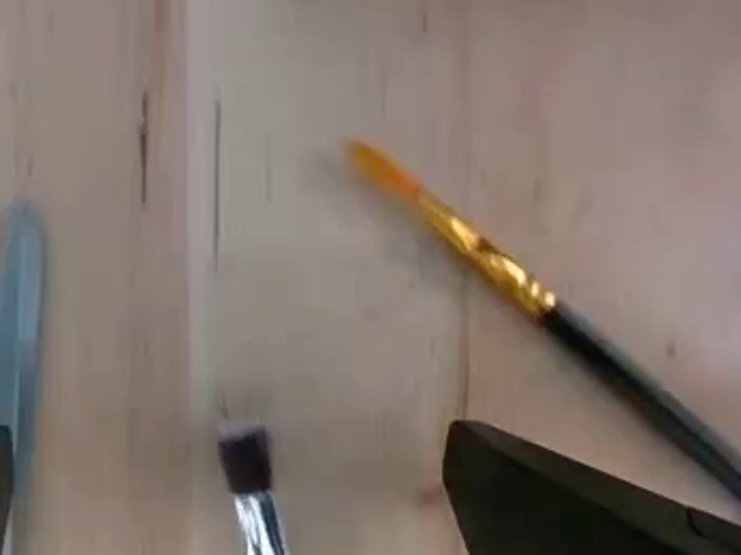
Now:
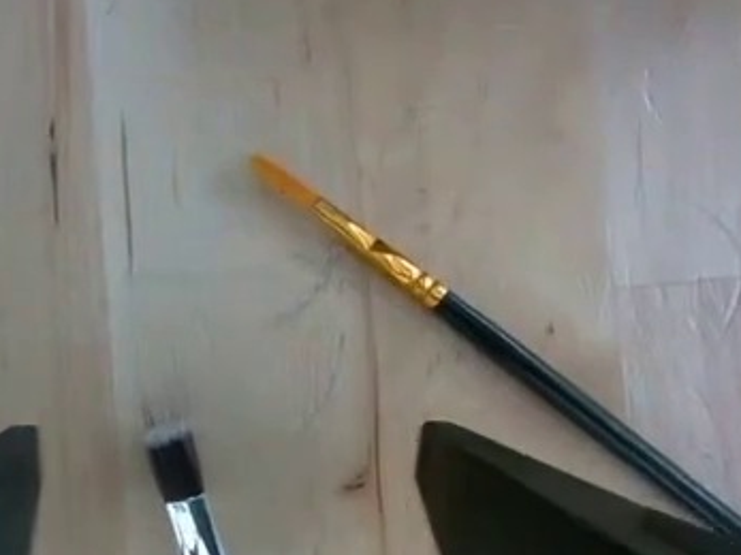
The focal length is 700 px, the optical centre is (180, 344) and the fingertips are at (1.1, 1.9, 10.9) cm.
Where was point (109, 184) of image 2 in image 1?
[199, 165]
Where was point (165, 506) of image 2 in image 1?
[232, 499]
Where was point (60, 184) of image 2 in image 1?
[149, 164]
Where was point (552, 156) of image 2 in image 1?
[695, 157]
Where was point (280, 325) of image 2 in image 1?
[368, 321]
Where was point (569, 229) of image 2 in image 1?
[707, 240]
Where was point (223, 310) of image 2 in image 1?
[308, 303]
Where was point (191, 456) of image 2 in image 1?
[264, 452]
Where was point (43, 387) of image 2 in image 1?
[119, 370]
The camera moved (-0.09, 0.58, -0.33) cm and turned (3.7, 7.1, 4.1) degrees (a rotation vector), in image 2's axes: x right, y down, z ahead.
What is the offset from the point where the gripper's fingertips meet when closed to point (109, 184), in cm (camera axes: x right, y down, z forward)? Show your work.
Same point in image 1: (199, 165)
Lens distortion: small
Without the rotation = (199, 165) rotated by (-3.7, -7.1, -4.1) degrees = (101, 214)
Parallax in y = 214 − 184 = 30 px
Pixels from centre = 214 − 344 = -130 px
Depth = (focal length × move down − pixels from centre × move ahead) ÷ parallax = (700 × 0.58 − (-130) × (-0.33)) ÷ 30 = (406 − 42.9) ÷ 30 = 363.1 ÷ 30 = 12.1 cm
Right of the camera = (x − centre x) × depth ÷ focal length = (109 − 180) × 12.1 ÷ 700 = -1.2 cm
Down from the camera = (y − centre y) × depth ÷ focal length = (184 − 344) × 12.1 ÷ 700 = -2.8 cm
From the fingertips = (right, down, depth) − fingertips = (-1.2, -2.8, 12.1) − (1.1, 1.9, 10.9) = (-2.3, -4.7, 1.2) cm
Between the fingers? no
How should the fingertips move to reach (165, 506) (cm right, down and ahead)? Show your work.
Same point in image 1: (232, 499)
Lens distortion: small
Without the rotation = (232, 499) rotated by (-3.7, -7.1, -4.1) degrees = (158, 546)
Parallax in y = 546 − 506 = 40 px
Pixels from centre = 546 − 344 = 202 px
Depth = (focal length × move down − pixels from centre × move ahead) ÷ parallax = (700 × 0.58 − 202 × (-0.33)) ÷ 40 = (406 − (-66.66)) ÷ 40 = 472.66 ÷ 40 = 11.8 cm
Right of the camera = (x − centre x) × depth ÷ focal length = (165 − 180) × 11.8 ÷ 700 = -0.3 cm
Down from the camera = (y − centre y) × depth ÷ focal length = (506 − 344) × 11.8 ÷ 700 = 2.7 cm
From the fingertips = (right, down, depth) − fingertips = (-0.3, 2.7, 11.8) − (1.1, 1.9, 10.9) = (-1.4, 0.8, 0.9) cm
Between the fingers? maybe
